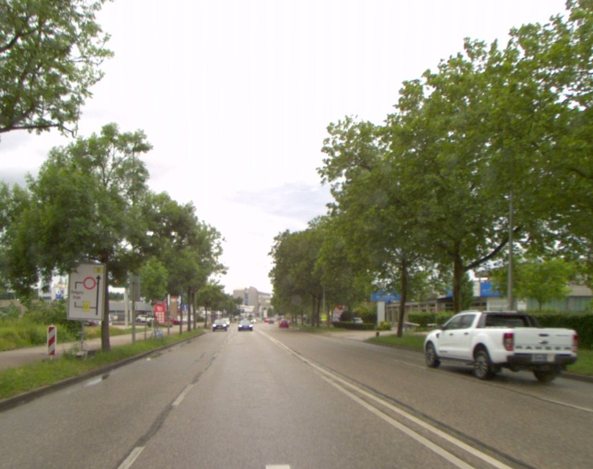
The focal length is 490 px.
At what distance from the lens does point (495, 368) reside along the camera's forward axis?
12.1 meters

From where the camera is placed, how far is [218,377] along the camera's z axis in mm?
13384

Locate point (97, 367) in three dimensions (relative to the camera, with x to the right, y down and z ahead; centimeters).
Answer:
(-655, 425, 1484)

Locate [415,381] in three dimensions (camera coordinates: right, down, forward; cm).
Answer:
(307, 388, 1288)

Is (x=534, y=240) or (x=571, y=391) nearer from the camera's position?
(x=571, y=391)

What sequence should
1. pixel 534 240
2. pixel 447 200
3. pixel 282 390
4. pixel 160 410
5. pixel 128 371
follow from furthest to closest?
pixel 534 240 → pixel 447 200 → pixel 128 371 → pixel 282 390 → pixel 160 410

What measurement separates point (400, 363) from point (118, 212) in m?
11.8

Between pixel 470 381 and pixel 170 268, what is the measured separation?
2592cm

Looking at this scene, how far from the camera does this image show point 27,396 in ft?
31.1

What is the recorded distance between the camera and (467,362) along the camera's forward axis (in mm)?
13581

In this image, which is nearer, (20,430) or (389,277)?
(20,430)

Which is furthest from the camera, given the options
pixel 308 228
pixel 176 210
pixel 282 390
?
pixel 308 228

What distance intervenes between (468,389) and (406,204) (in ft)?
40.5

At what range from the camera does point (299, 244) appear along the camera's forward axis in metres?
63.8

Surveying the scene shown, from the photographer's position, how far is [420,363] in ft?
61.3

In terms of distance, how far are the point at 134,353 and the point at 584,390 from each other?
1590 cm

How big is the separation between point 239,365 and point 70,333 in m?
18.4

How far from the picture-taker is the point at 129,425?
23.8 ft

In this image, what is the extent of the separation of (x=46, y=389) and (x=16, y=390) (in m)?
1.02

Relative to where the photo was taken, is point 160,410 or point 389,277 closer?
point 160,410

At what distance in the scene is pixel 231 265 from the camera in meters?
55.8

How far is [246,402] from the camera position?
9249 mm

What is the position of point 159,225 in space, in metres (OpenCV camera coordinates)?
(-5.64, -0.35, 19.52)
